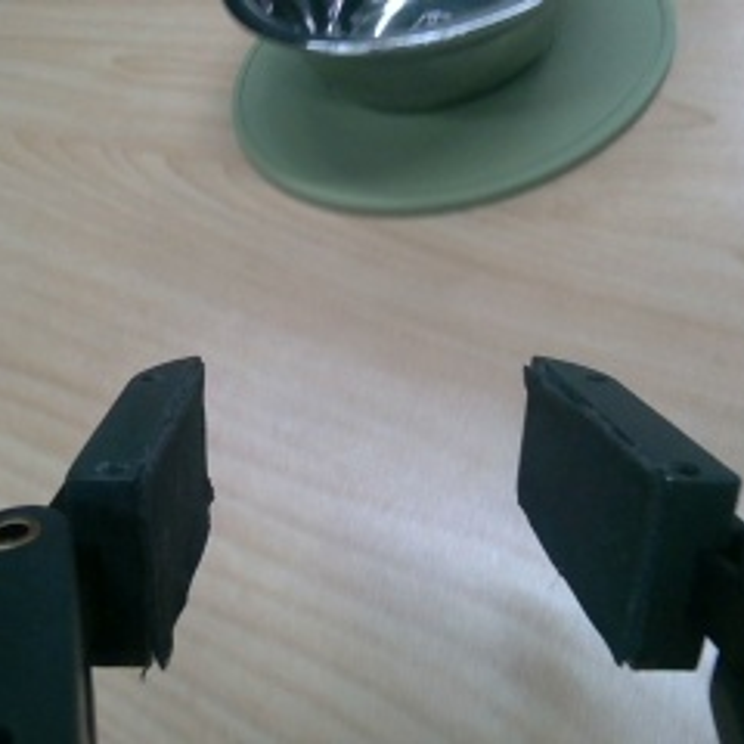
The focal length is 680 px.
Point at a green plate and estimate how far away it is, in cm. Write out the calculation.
Location: (364, 159)
Edge pixels: (241, 142), (659, 83)
Apparent span = √((659 - 241)² + (142 - 83)²) = 422 px
Physical span ≈ 14.2 cm
Distance from the camera = focal length × physical span / apparent span = 680 × 14.2 / 422 = 22.9 cm
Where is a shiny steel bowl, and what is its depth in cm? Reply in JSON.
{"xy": [410, 54], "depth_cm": 19.5}
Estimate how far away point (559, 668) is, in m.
0.140
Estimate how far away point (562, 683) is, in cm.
13.9
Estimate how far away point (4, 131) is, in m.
0.316
